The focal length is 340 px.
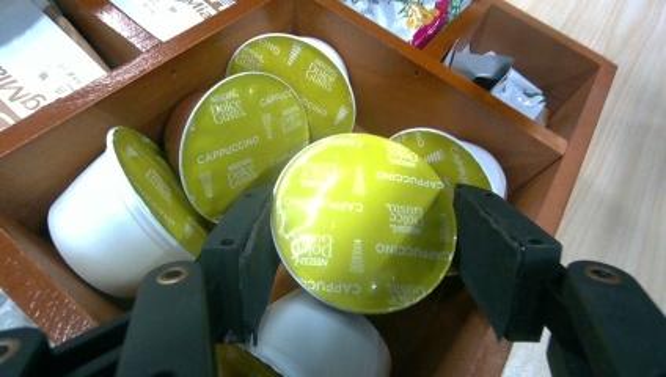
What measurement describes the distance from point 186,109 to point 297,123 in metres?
0.038

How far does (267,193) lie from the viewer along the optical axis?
0.090 metres

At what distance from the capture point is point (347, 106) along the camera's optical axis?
127 millimetres

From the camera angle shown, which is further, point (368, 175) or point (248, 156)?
point (248, 156)

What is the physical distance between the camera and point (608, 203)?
0.174 metres

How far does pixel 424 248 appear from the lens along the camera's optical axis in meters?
0.085

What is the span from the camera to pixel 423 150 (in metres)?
0.118

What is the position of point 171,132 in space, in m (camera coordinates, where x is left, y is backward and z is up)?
(0.053, -0.113, 0.019)

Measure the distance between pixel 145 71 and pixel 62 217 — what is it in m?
0.048

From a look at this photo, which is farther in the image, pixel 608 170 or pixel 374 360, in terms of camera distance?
pixel 608 170

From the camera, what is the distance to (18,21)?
114mm

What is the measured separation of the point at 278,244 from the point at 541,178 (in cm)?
9.5

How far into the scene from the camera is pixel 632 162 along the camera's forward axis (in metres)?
0.191

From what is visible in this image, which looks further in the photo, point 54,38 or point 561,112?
point 561,112

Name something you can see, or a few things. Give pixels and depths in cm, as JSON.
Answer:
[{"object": "compartment wall", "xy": [407, 87], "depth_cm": 13.3}]

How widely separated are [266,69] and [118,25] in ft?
0.165

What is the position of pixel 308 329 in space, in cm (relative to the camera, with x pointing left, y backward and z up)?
(0.6, -8.2, -3.4)

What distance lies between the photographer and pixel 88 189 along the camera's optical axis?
89 millimetres
